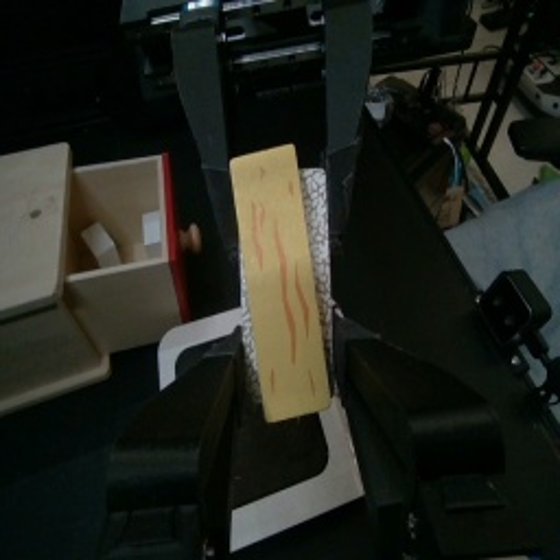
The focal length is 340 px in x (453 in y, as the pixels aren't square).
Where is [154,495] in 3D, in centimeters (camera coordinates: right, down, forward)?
(-2.6, 3.2, 6.9)

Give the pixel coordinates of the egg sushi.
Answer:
(281,263)

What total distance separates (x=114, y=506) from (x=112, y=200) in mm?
336

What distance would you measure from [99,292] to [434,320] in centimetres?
32.1

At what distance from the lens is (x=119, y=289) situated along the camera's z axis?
28.7cm

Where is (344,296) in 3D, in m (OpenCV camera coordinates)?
(0.069, 0.011, 0.375)

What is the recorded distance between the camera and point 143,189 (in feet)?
1.181

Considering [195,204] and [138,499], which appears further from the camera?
[195,204]

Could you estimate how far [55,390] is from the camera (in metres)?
0.317

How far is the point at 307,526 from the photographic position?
0.885 feet

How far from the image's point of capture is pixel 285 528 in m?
0.247

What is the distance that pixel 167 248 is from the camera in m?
0.288

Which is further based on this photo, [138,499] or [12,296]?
[12,296]

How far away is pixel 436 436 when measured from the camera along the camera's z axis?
0.237 ft

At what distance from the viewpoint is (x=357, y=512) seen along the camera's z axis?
27.4 cm

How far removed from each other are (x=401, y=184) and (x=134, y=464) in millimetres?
452

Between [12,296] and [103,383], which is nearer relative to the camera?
[12,296]

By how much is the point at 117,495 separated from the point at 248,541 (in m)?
0.205
